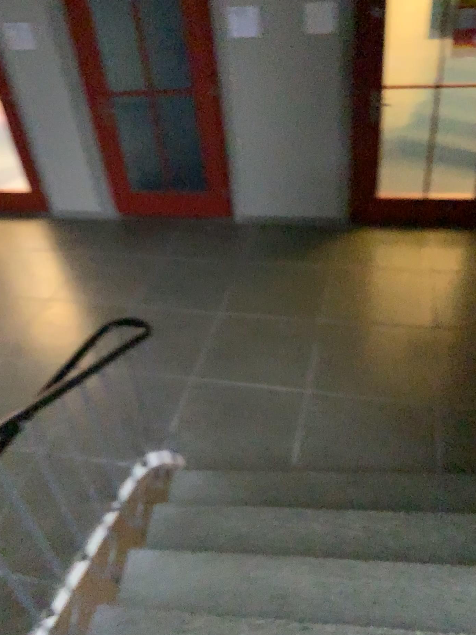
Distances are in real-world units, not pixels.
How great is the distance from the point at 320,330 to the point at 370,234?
1.31 meters

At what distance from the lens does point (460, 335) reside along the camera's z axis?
11.7 feet

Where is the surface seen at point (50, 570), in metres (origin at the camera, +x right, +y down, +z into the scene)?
(-0.86, 1.15, 2.55)

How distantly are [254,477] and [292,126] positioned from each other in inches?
112

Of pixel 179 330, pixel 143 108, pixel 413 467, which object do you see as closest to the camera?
pixel 413 467

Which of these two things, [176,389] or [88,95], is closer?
[176,389]

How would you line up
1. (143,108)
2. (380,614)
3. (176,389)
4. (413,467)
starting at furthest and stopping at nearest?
(143,108), (176,389), (413,467), (380,614)

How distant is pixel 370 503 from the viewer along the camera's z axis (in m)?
2.43

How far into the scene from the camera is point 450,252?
4.35m

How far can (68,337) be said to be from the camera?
3.96 meters

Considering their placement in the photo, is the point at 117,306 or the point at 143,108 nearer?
the point at 117,306

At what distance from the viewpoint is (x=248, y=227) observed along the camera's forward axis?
493cm

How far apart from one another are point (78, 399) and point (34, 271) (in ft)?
5.86

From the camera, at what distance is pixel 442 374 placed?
3321mm

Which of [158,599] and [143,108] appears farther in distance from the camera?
[143,108]

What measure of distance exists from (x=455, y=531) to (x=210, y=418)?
1.48 m

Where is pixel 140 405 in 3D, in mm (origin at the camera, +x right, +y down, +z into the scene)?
(-589, 530, 3368)

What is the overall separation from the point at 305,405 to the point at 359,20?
2711 mm

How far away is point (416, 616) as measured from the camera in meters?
1.79

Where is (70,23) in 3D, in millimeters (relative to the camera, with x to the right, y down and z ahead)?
(-1294, -2277, 4295)

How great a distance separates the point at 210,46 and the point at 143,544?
140 inches

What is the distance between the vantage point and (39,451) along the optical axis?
307 cm

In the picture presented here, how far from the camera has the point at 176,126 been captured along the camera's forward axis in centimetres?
468
